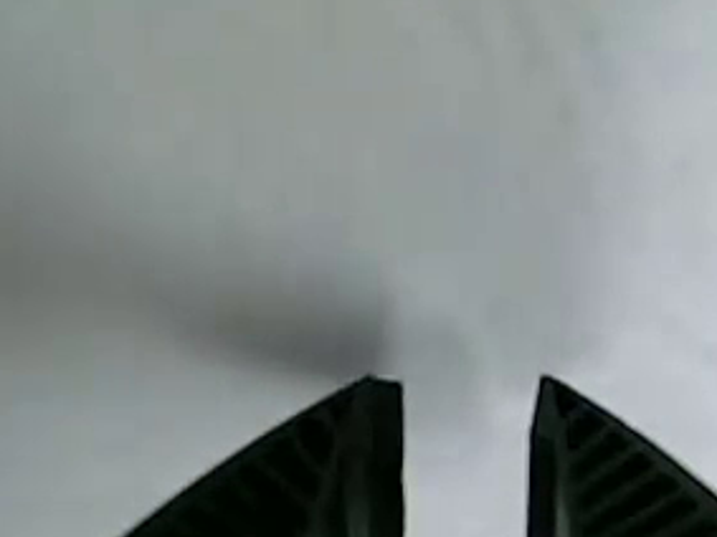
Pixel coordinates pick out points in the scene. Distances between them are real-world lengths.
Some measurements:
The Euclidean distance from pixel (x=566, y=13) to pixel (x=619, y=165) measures 2.0 cm.
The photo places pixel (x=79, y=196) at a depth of 14.4 cm.
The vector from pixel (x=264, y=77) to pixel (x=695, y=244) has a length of 5.7 cm.
